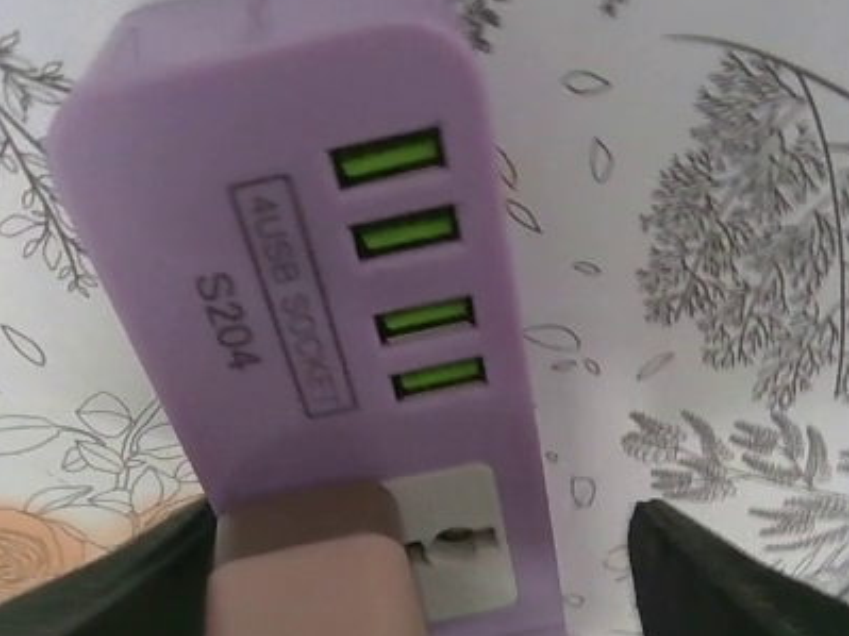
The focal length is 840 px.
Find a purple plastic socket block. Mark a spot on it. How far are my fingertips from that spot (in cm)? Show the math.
Where the fingertips would meet: pixel (432, 512), depth ≈ 14.9 cm
Purple plastic socket block: pixel (194, 137), depth ≈ 8.8 cm
Forward = object depth − fingertip depth = 8.8 − 14.9 = -6.1 cm
Right of the fingertips ≈ -2.5 cm
Down from the fingertips ≈ -4.8 cm
Distance = √(forward² + right² + down²) = √((-6.1)² + (-2.5)² + (-4.8)²) = 8.2 cm
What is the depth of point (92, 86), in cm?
8.7
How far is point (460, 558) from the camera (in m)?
0.131
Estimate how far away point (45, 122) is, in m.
0.115
